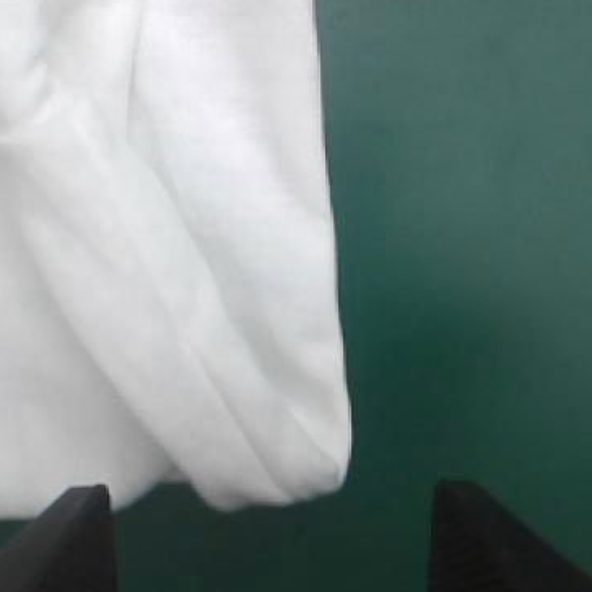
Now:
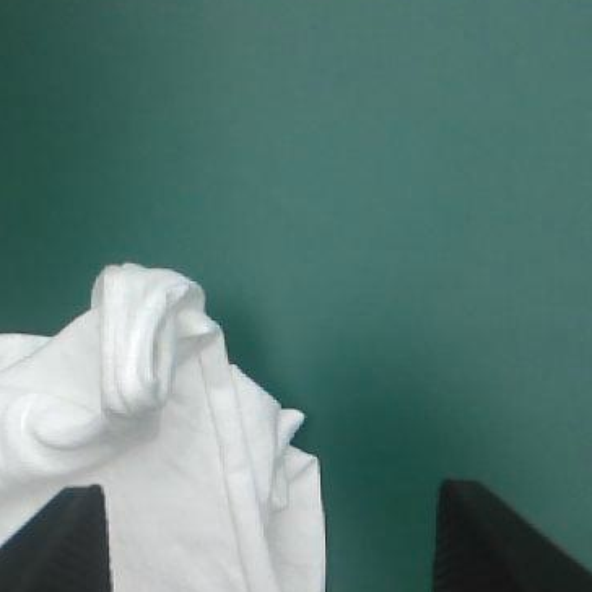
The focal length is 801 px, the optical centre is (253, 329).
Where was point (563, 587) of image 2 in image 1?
on the gripper
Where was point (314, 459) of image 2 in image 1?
out of view
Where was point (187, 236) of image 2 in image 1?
out of view
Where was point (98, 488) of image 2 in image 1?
on the gripper
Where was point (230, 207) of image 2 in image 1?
out of view
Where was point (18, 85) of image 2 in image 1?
out of view
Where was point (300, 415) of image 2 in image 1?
out of view
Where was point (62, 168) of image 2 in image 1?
out of view
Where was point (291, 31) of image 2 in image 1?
out of view
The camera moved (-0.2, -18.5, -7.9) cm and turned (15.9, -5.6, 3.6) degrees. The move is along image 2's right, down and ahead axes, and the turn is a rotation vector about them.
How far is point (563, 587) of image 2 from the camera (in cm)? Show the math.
In image 1: it moves with the camera, so can't triangulate
Estimated depth ≈ 8.7 cm
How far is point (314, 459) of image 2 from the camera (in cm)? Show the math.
In image 1: out of view, so can't triangulate
Estimated depth ≈ 25.4 cm
